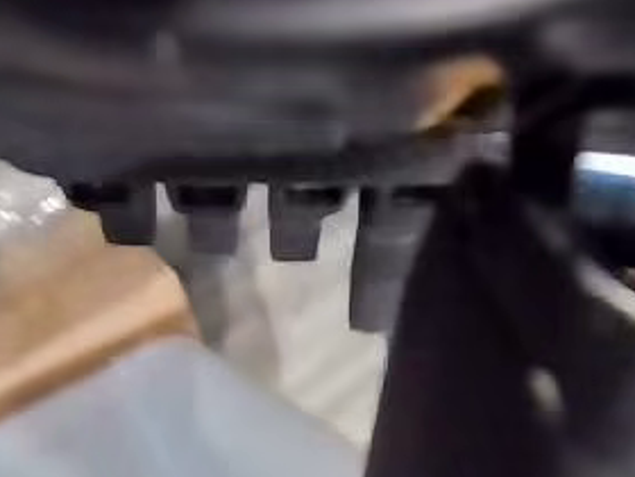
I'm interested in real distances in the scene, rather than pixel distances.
Input: distance from the spot at (51, 157) to the spot at (422, 144)? Answer in a sentence.
Output: Measured in 3D, the distance from the spot at (51, 157) to the spot at (422, 144) is 1.6 inches.
Input: What's the as-the-crow-flies distance from the spot at (631, 330) to the spot at (17, 469)? Answer in a sentence.
Output: Measured point to point, the spot at (631, 330) and the spot at (17, 469) are 17.1 inches apart.
Input: Which object, the spot at (17, 469) or the spot at (429, 191), has more distance to the camera? Answer in a sentence.
Output: In terms of distance to the camera, between the spot at (17, 469) and the spot at (429, 191) the larger belongs to the spot at (17, 469).
Input: depth from camera for the spot at (51, 157)
Answer in a sentence.
Output: The spot at (51, 157) is at a depth of 2.9 inches.
Input: Along the viewing direction, how far away is the spot at (422, 144)? Answer in a sentence.
Output: Measured from the camera, the spot at (422, 144) is 2.6 inches away.
